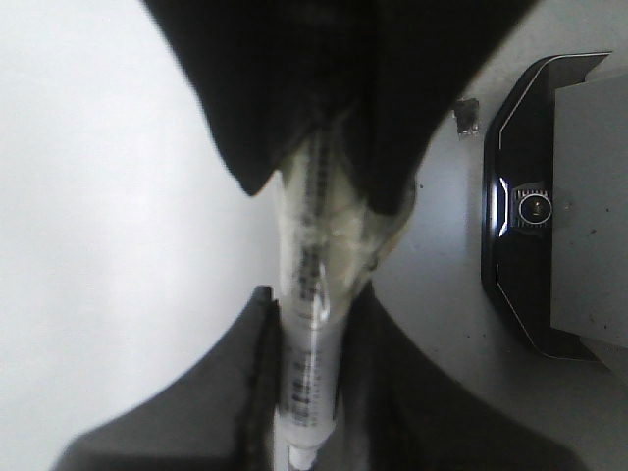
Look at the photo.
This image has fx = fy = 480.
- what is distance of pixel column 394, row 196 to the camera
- 7.9 centimeters
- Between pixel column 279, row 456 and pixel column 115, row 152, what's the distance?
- 20.3 centimeters
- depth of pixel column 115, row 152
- 26.9 centimeters
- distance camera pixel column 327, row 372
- 10.3 centimeters
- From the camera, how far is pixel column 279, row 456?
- 12.2 centimeters
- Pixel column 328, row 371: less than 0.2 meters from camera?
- yes
